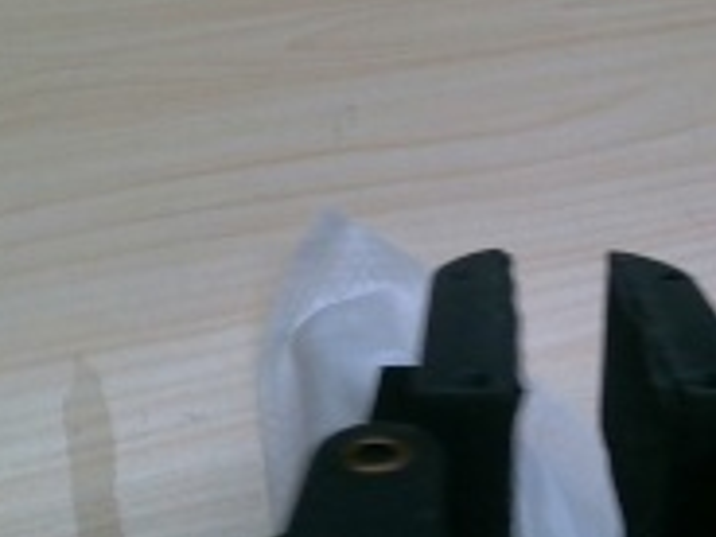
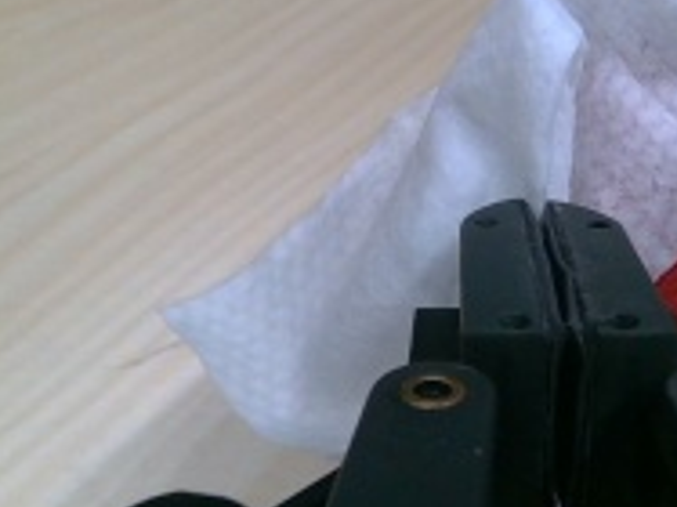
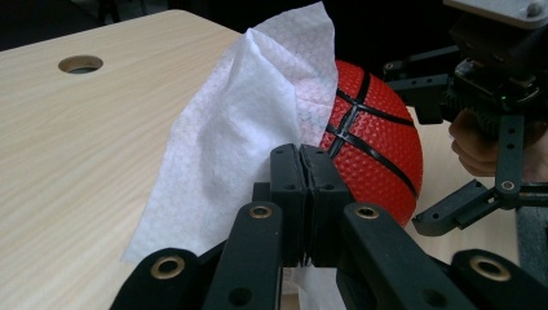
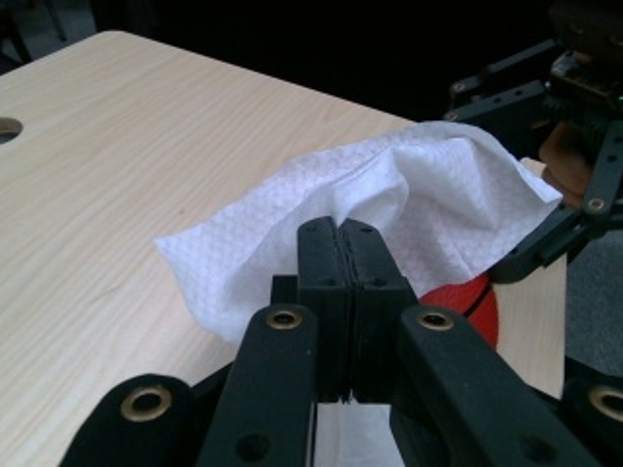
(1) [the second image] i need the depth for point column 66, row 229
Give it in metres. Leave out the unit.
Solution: 0.241
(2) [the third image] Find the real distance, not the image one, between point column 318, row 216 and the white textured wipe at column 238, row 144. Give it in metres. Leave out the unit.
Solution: 0.048
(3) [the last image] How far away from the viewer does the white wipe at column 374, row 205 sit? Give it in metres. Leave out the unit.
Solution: 0.125
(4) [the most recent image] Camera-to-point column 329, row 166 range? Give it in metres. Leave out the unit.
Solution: 0.147
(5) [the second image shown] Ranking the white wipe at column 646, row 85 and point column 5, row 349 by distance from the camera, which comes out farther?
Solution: point column 5, row 349
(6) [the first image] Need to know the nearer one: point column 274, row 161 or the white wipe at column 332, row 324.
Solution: white wipe at column 332, row 324
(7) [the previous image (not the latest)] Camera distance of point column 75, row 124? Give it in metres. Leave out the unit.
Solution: 0.282
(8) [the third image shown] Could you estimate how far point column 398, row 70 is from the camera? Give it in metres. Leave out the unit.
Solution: 0.212
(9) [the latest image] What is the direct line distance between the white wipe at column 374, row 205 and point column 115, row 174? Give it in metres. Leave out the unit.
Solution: 0.315
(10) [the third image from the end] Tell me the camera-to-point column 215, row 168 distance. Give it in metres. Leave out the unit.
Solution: 0.259
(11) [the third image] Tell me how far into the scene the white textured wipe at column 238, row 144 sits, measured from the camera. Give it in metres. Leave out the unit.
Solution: 0.112
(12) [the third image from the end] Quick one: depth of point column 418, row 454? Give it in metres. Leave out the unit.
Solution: 0.064
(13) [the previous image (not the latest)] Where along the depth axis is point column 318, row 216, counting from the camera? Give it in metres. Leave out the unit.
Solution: 0.078
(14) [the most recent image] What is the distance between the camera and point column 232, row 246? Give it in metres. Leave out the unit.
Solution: 0.147
